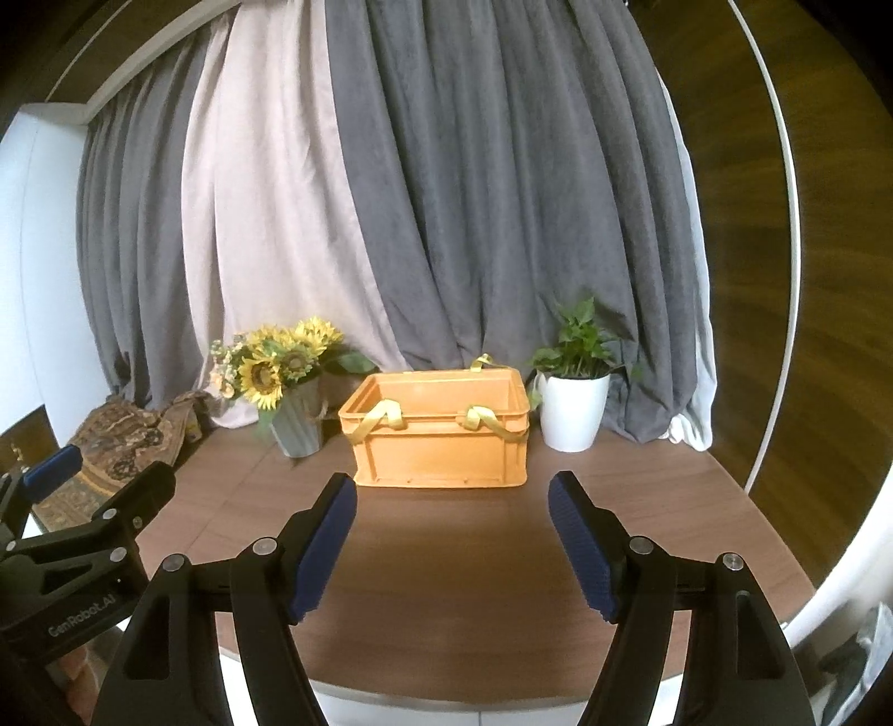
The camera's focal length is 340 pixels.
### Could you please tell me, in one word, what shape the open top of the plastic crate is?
Rectangular

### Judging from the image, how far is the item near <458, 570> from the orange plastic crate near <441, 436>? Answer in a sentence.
The direct distance between the item near <458, 570> and the orange plastic crate near <441, 436> works out to 20.1 centimetres.

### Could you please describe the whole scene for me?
A brown wooden surface holds an orange plastic crate with yellow ribbons, with sunflowers in a vase on its left and a leafy green plant in a white pot on its right. Grey and pale pink curtains hang behind them, and a patterned cloth lies at the far left. Black gripper jaws with blue pads reach in from the bottom of the view.

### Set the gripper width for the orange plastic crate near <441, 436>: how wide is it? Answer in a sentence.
The orange plastic crate near <441, 436> has a width of 28.8 centimetres.

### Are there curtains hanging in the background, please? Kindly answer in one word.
Yes

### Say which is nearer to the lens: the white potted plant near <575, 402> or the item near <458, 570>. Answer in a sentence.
In this photo, of the white potted plant near <575, 402> and the item near <458, 570>, the one closer to the camera is the item near <458, 570>.

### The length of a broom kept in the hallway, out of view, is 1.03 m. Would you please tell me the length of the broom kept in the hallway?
The broom in the hallway is 1.03 m long.

